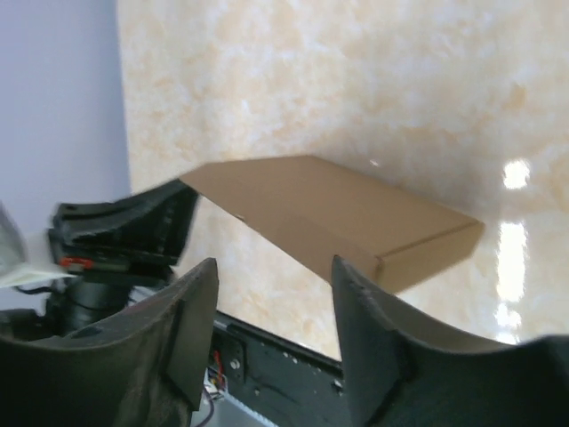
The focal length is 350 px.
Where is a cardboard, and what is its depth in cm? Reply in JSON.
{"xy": [321, 209], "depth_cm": 23.9}
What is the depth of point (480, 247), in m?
0.29
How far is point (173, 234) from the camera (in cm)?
31.4
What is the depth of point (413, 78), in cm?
31.3
